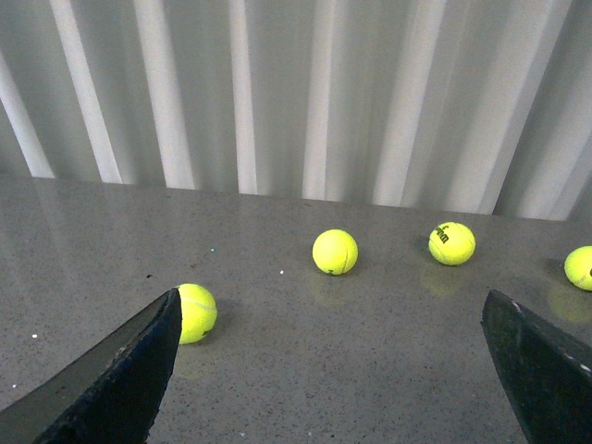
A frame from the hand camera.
farther from lens, the surface at 143,319 or the surface at 223,331 = the surface at 223,331
z offset the surface at 66,116 from the surface at 425,35 = 17.3 centimeters
the surface at 526,400 compared to the surface at 220,181, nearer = the surface at 526,400
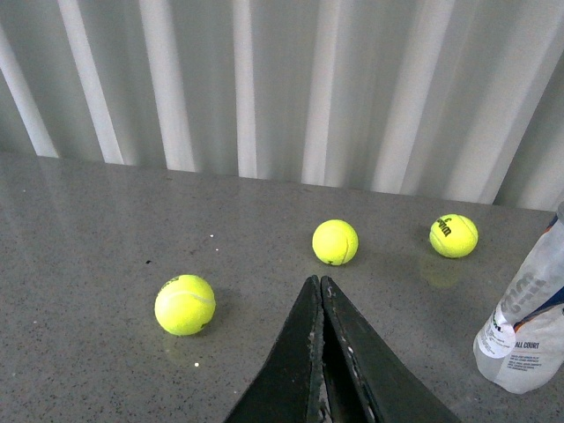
farther from lens, the surface at 208,100 or the surface at 471,351 = the surface at 208,100
the surface at 191,146 compared to the surface at 377,28, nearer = the surface at 377,28
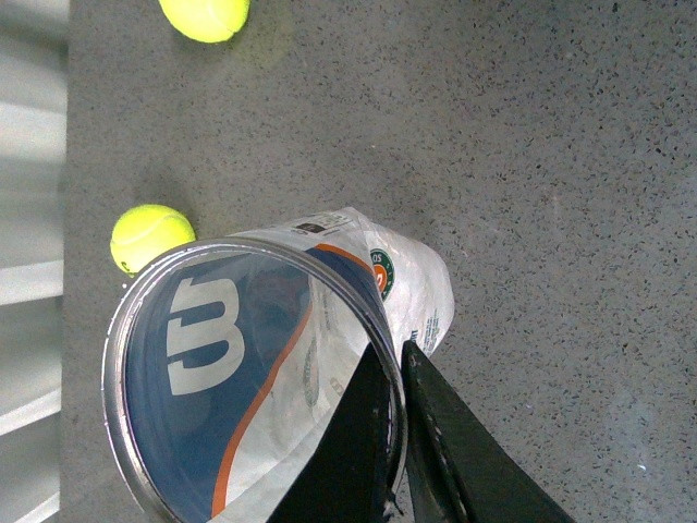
farther from lens, the surface at 100,88 or the surface at 557,50 = the surface at 100,88
the surface at 447,462 compared to the surface at 668,184, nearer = the surface at 447,462
